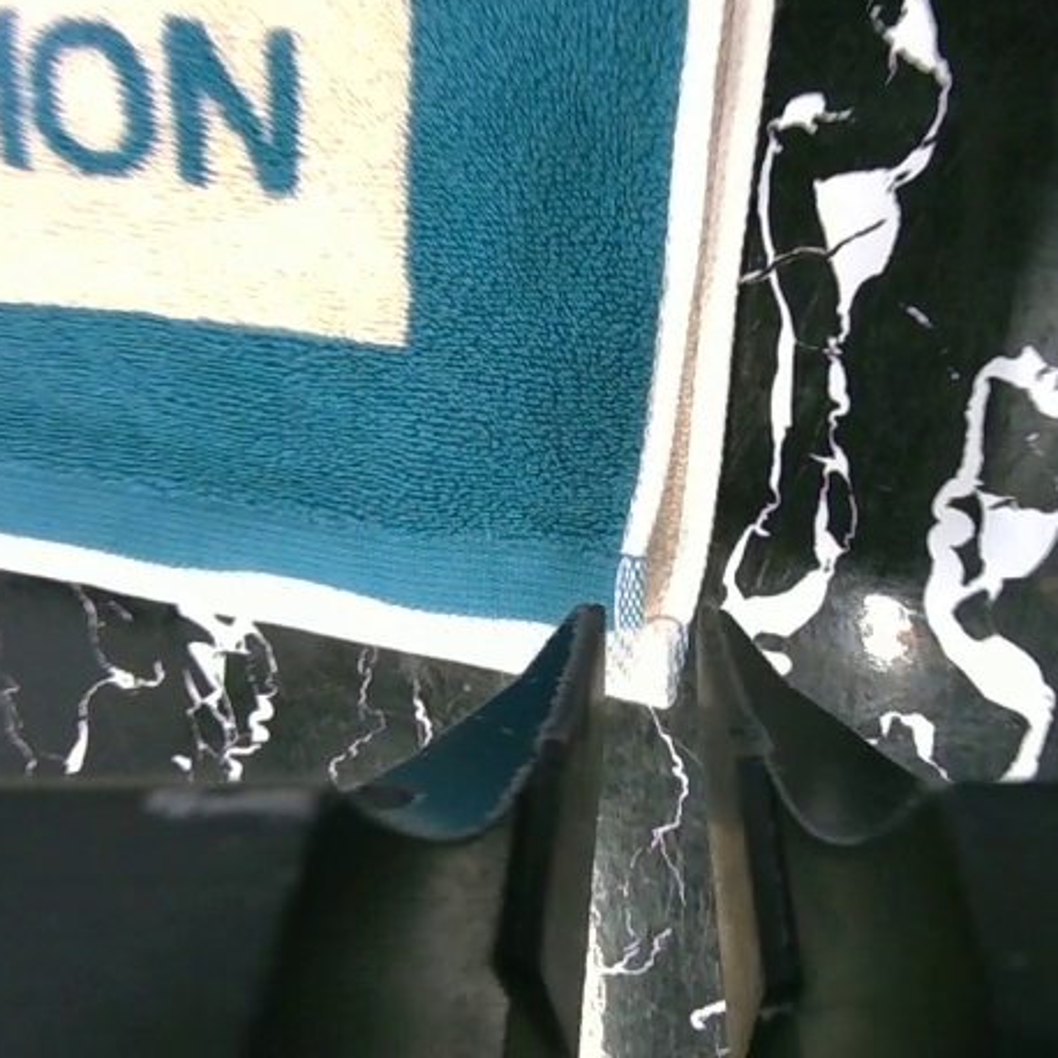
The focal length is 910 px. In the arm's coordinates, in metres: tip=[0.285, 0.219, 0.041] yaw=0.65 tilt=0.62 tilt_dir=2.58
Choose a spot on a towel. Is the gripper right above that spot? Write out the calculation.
Towel: at (324, 273)
Going straight down, the gripper lands at: (680, 581)
Error right in the image ~ -0.063 m
Error up in the image ~ 0.057 m
Image right, in the arm's axes = (cos(yaw), sin(yaw)) = (cos(0.65), sin(0.65)) = (0.796, 0.605)
Image up, in the arm's axes = (-sin(yaw), cos(yaw)) = (-0.605, 0.796)
Move = error right * image right + error up * image up = -0.063 * (0.796, 0.605) + 0.057 * (-0.605, 0.796) = (-0.085, 0.007) m
Target = tip + move = (0.285, 0.219) + (-0.085, 0.007) = (0.200, 0.226) m
Distance to move = sqrt((-0.085)**2 + 0.007**2) = 0.085 m
Lined up (within 0.02 m)? 0.085 >= 0.02, so no
